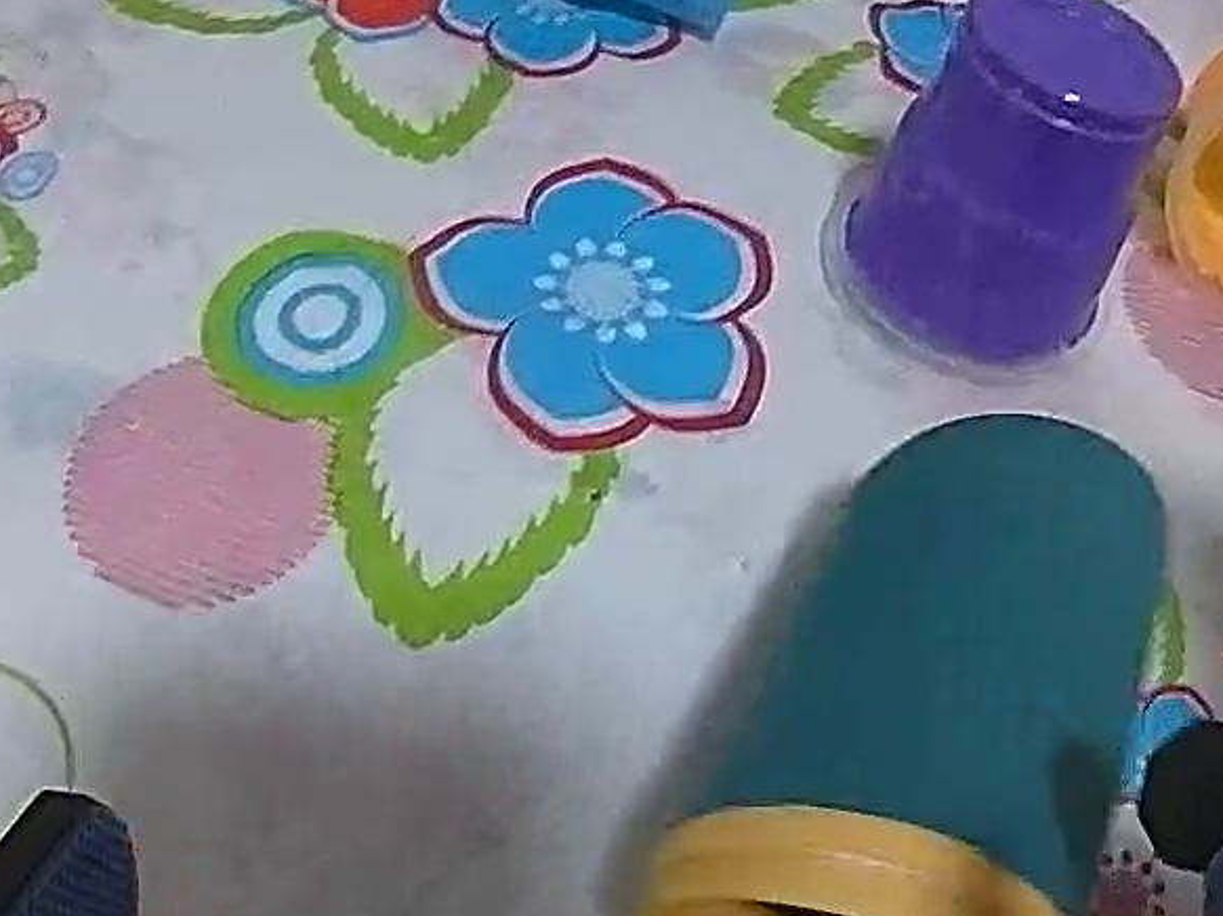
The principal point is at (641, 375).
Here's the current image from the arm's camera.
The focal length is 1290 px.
**Tell me the x, y and z of the purple cup as seen from the camera, in mm, with x right, y down, z forward.**
(73, -45, 284)

